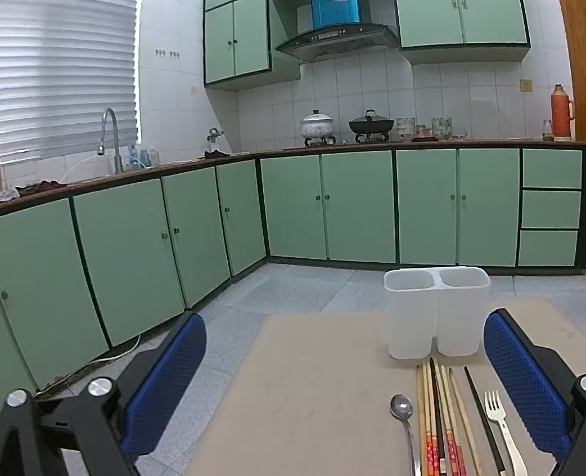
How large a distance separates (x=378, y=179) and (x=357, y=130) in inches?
16.10

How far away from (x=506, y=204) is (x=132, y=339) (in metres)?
2.050

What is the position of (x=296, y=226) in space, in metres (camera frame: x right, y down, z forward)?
(0.020, -0.076, 2.308)

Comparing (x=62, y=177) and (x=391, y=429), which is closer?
(x=391, y=429)

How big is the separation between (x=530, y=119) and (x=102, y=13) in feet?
9.499

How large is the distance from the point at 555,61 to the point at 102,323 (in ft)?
9.898

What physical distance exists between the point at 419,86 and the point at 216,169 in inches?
58.10

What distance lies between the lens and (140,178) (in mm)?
1471

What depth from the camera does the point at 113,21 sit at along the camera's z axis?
166.8cm

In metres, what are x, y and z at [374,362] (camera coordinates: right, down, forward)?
(0.117, 0.188, 0.485)

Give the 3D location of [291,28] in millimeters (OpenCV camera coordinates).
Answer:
(-60, -1600, 2319)

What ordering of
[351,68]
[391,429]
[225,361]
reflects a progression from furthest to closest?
[351,68] → [225,361] → [391,429]

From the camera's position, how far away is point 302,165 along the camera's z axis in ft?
7.068

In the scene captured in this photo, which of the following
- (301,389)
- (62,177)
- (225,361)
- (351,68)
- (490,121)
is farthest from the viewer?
(351,68)

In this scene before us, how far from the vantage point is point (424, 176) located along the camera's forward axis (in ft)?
5.903

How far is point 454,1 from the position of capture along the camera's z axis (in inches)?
57.96

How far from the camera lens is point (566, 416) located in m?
0.054

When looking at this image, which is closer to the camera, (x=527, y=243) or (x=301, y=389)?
(x=301, y=389)

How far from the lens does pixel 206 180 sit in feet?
6.158

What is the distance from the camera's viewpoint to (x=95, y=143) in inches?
68.74

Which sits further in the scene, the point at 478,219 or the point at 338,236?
the point at 338,236

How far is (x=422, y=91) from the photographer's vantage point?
2.119 metres

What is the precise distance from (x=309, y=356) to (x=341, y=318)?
0.128m
